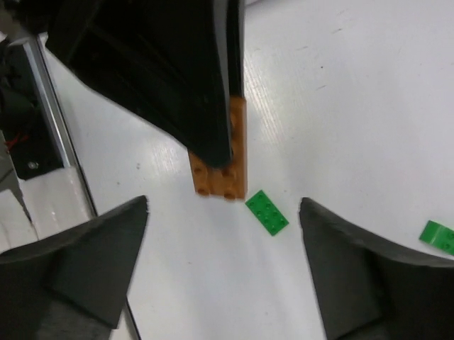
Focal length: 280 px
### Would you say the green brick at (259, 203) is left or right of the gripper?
right

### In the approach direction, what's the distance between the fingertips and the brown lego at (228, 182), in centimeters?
about 1.0 centimeters

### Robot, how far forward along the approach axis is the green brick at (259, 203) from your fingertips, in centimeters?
about 13.9 centimeters

